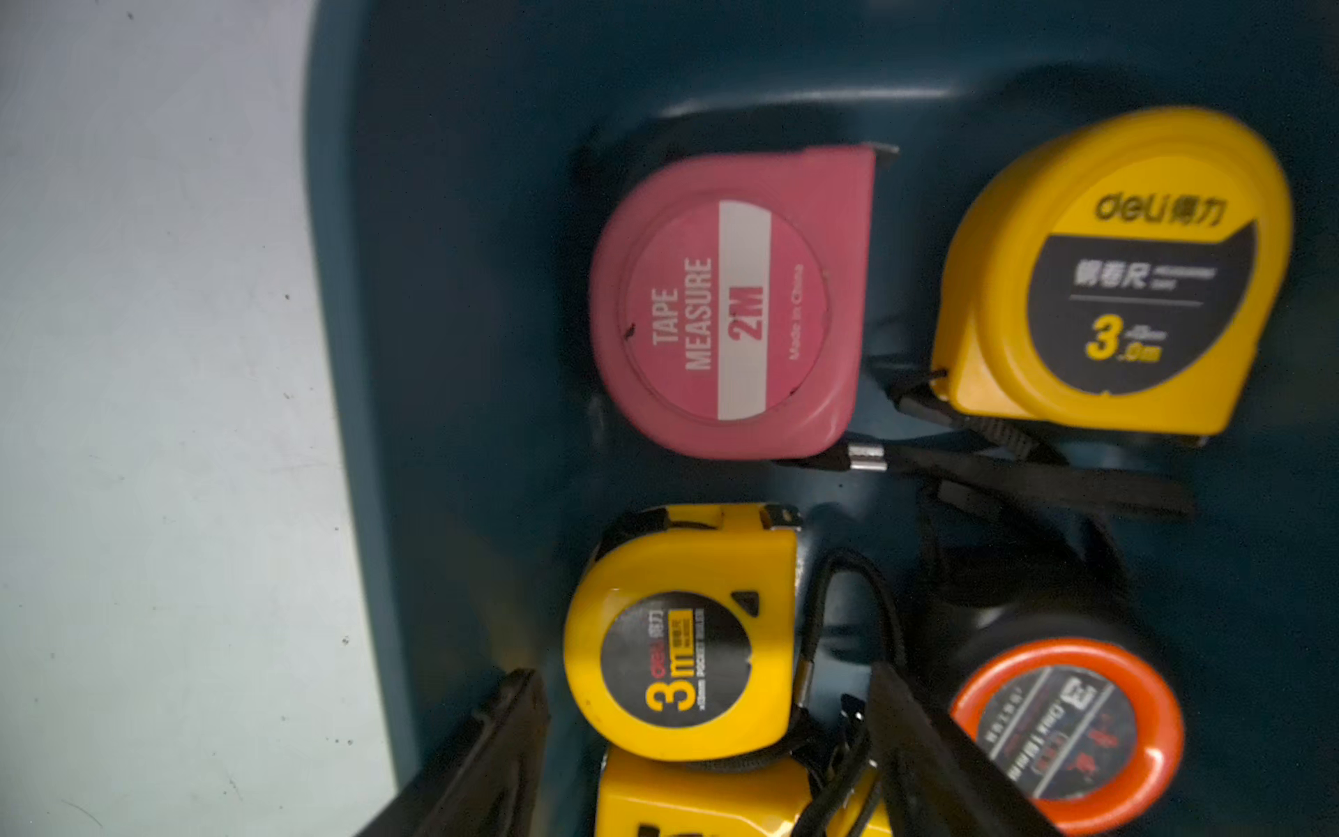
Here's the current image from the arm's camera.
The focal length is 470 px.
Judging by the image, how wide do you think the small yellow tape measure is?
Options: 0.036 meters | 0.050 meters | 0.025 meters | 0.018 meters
0.050 meters
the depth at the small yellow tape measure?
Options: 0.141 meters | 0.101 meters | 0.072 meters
0.101 meters
